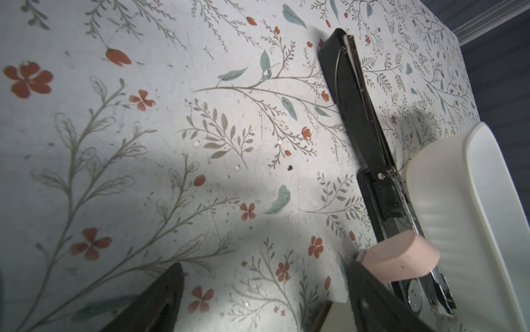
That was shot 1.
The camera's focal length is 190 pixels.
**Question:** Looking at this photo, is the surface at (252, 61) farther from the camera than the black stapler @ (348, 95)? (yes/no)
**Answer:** no

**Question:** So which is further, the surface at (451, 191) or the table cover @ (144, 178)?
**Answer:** the surface at (451, 191)

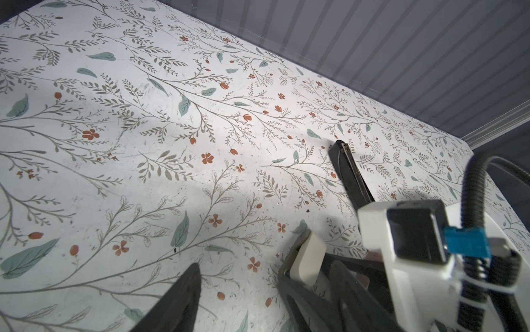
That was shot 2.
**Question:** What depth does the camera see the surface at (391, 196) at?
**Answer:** 352 millimetres

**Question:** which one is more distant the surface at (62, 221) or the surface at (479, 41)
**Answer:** the surface at (479, 41)

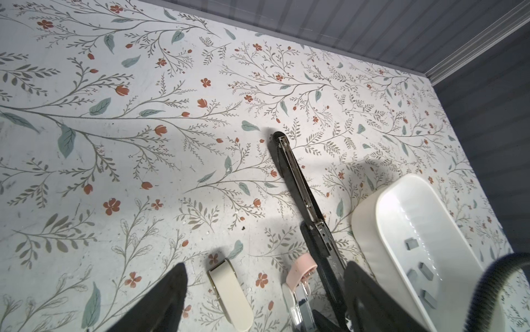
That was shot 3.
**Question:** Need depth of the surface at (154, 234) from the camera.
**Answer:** 218 millimetres

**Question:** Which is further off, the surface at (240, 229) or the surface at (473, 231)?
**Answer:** the surface at (473, 231)

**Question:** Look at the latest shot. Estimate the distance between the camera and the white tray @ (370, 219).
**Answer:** 270 millimetres

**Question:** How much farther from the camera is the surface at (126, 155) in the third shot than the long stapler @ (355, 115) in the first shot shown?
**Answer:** 46 millimetres

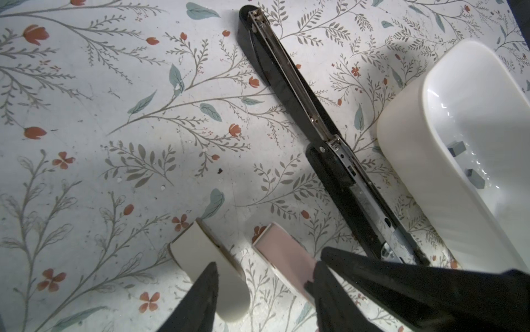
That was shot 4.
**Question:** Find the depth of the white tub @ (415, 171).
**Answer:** 195 millimetres

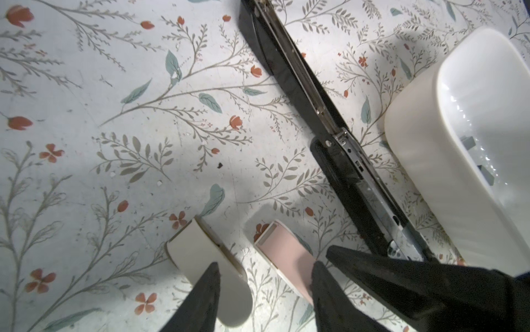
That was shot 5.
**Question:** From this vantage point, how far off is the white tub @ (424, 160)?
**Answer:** 182 millimetres

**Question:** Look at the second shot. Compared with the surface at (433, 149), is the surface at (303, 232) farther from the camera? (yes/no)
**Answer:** no

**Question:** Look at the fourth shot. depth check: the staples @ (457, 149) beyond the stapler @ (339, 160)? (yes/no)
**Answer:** yes

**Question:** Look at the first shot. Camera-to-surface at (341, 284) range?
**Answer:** 162 millimetres

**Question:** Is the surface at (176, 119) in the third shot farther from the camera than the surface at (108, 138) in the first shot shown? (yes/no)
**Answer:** yes

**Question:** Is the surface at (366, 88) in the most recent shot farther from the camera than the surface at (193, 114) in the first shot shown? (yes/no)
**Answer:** yes

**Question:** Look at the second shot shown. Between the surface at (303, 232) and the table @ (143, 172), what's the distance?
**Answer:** 199 millimetres

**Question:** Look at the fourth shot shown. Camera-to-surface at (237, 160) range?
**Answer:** 173 millimetres

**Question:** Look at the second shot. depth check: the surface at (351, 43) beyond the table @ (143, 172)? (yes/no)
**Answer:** yes

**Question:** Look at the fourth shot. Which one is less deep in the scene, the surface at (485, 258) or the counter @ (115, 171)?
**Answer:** the counter @ (115, 171)

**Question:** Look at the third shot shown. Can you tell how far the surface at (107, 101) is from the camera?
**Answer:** 248 millimetres

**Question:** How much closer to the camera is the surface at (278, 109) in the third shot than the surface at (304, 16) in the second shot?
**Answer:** 92 millimetres

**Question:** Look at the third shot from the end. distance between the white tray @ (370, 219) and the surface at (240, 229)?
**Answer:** 187 millimetres

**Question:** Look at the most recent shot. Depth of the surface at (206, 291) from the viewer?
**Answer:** 74 millimetres

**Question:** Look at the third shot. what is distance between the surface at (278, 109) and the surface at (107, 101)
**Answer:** 255 millimetres

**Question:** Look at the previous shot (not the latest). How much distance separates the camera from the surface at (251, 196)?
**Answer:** 171 millimetres

